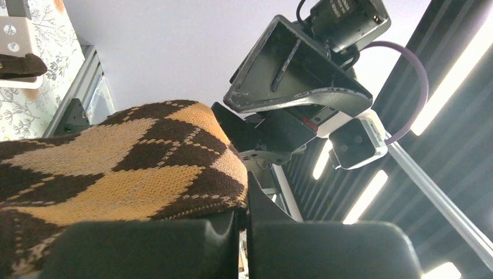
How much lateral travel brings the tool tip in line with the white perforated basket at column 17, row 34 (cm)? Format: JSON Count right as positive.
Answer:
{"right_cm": -21.2}
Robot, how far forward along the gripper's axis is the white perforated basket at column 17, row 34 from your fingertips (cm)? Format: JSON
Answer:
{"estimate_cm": 14.2}
